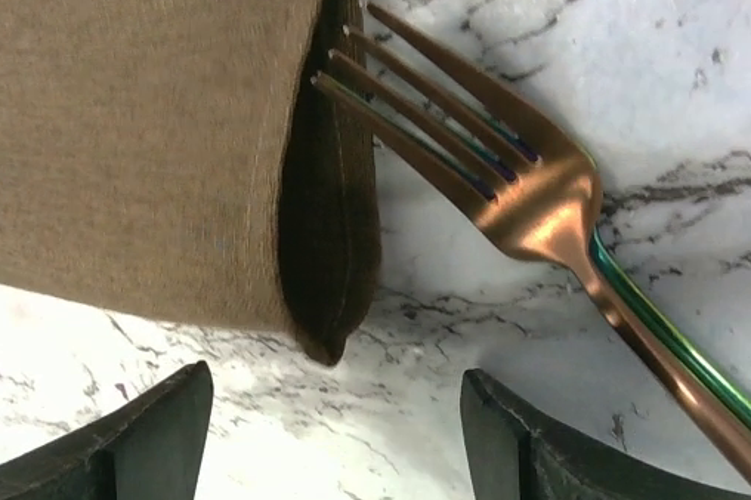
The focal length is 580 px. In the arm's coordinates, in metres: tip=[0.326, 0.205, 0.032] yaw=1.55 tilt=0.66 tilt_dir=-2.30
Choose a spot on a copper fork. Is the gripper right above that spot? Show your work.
Copper fork: pixel (521, 178)
Going straight down, the gripper lands at: (371, 349)
Gap right in the picture ≈ 0.039 m
Gap up in the picture ≈ 0.054 m
Picture right, in the arm's axes = (cos(yaw), sin(yaw)) = (cos(1.55), sin(1.55)) = (0.021, 1.000)
Picture up, in the arm's axes = (-sin(yaw), cos(yaw)) = (-1.000, 0.021)
Move = gap right × picture right + gap up × picture up = 0.039 × (0.021, 1.000) + 0.054 × (-1.000, 0.021) = (-0.053, 0.040) m
New position = tip + move = (0.326, 0.205) + (-0.053, 0.040) = (0.273, 0.245) m
Length of the move = √((-0.053)² + 0.040²) = 0.066 m
Lined up (within 0.02 m)? 0.066 ≥ 0.02, so no
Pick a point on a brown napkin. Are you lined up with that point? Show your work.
Brown napkin: pixel (110, 136)
Going straight down, the gripper lands at: (371, 349)
Gap right in the picture ≈ -0.084 m
Gap up in the picture ≈ 0.054 m
Picture right, in the arm's axes = (cos(yaw), sin(yaw)) = (cos(1.55), sin(1.55)) = (0.021, 1.000)
Picture up, in the arm's axes = (-sin(yaw), cos(yaw)) = (-1.000, 0.021)
Move = gap right × picture right + gap up × picture up = -0.084 × (0.021, 1.000) + 0.054 × (-1.000, 0.021) = (-0.056, -0.083) m
New position = tip + move = (0.326, 0.205) + (-0.056, -0.083) = (0.270, 0.122) m
Length of the move = √((-0.056)² + (-0.083)²) = 0.100 m
Lined up (within 0.02 m)? 0.100 ≥ 0.02, so no
